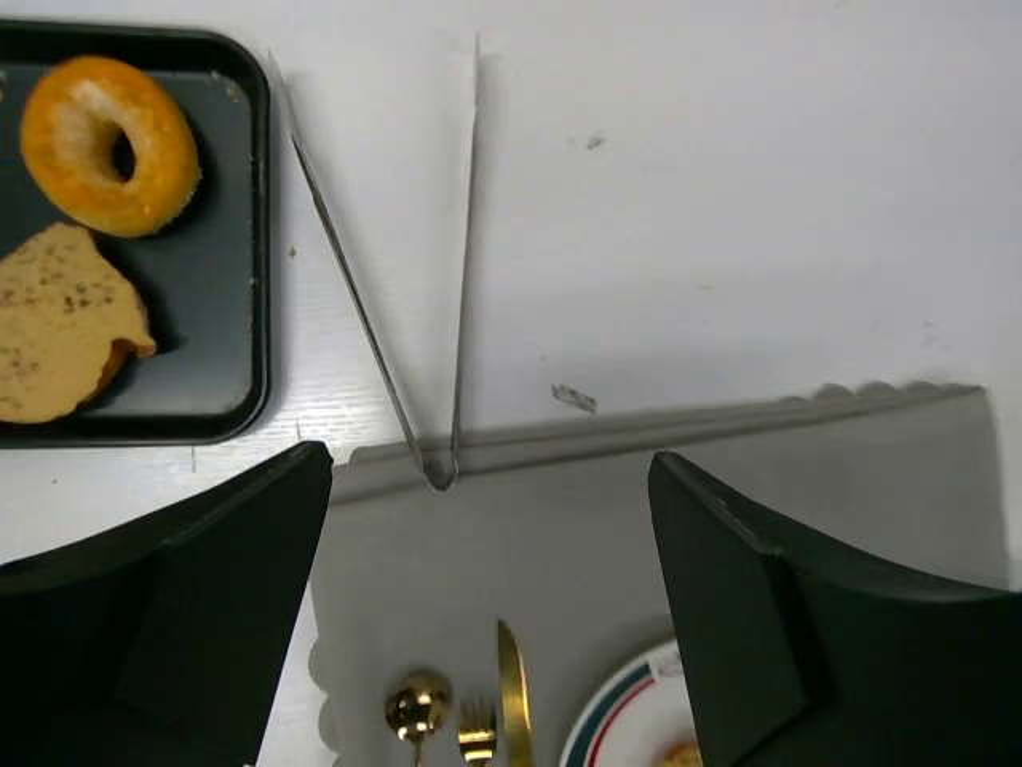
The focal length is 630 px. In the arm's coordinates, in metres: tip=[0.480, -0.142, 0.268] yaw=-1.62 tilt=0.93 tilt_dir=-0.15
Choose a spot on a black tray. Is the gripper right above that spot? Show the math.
Black tray: pixel (248, 240)
Going straight down, the gripper lands at: (449, 430)
Gap right in the image: about -0.124 m
Gap up in the image: about 0.115 m
Image right, in the arm's axes = (cos(yaw), sin(yaw)) = (cos(-1.62), sin(-1.62)) = (-0.049, -0.999)
Image up, in the arm's axes = (-sin(yaw), cos(yaw)) = (0.999, -0.049)
Move = gap right * image right + gap up * image up = -0.124 * (-0.049, -0.999) + 0.115 * (0.999, -0.049) = (0.121, 0.118) m
Target = tip + move = (0.480, -0.142) + (0.121, 0.118) = (0.601, -0.024) m
Distance to move = sqrt(0.121^2 + 0.118^2) = 0.169 m
Lined up (within 0.02 m)? 0.169 >= 0.02, so no
